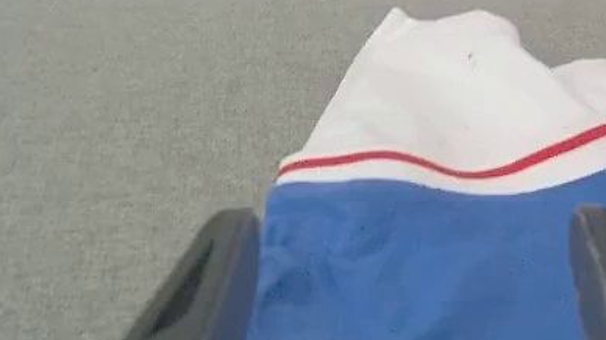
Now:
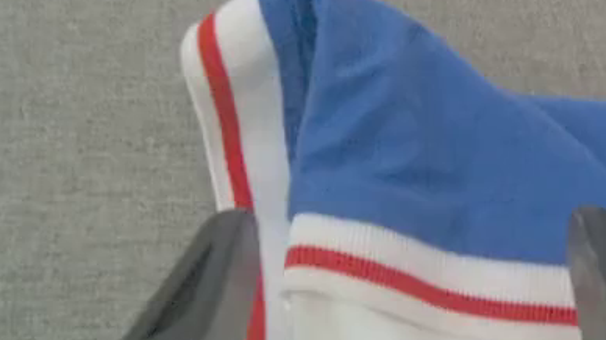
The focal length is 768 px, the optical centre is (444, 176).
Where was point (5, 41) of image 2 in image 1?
out of view
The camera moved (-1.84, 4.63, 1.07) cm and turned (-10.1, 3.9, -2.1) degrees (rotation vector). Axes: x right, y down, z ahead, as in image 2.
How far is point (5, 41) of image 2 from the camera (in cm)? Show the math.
Match in image 1: out of view, so can't triangulate
Estimated depth ≈ 21.1 cm
